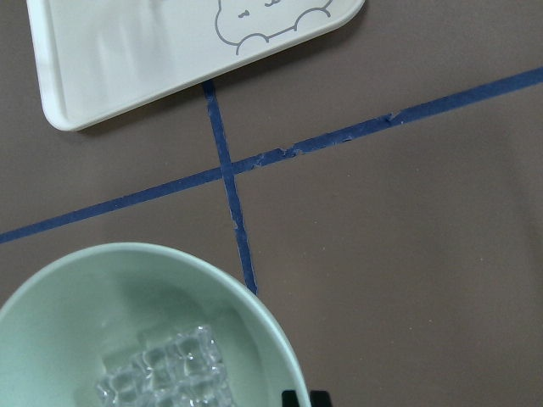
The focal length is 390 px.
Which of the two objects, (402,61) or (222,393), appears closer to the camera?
(222,393)

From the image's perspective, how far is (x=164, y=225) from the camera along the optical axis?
339 millimetres

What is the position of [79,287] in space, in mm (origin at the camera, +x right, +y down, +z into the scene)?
(-91, 40, 185)

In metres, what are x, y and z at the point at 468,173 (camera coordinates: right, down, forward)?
(0.130, -0.019, 0.261)

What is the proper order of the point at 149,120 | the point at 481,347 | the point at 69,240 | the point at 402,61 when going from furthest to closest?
the point at 69,240, the point at 149,120, the point at 402,61, the point at 481,347

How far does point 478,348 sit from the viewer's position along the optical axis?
25.6cm

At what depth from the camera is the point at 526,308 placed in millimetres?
248

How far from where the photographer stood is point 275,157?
307 mm

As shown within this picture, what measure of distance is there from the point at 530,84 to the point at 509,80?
1.3 cm

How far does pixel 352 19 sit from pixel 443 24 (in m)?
0.063

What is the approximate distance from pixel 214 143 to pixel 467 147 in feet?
0.622

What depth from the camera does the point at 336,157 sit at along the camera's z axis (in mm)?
291

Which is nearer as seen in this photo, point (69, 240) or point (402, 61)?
point (402, 61)

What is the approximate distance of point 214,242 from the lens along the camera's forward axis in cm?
32.2

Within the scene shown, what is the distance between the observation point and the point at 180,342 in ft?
0.633

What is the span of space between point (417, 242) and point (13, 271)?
1.265ft

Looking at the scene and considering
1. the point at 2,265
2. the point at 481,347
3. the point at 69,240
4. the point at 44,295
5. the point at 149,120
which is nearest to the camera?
the point at 44,295

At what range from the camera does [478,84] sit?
260 mm

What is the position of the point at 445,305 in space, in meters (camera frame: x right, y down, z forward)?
(0.116, 0.070, 0.264)

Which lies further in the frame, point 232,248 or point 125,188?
point 125,188

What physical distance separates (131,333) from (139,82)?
23.6 centimetres

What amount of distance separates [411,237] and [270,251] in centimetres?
10.4

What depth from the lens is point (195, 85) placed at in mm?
332
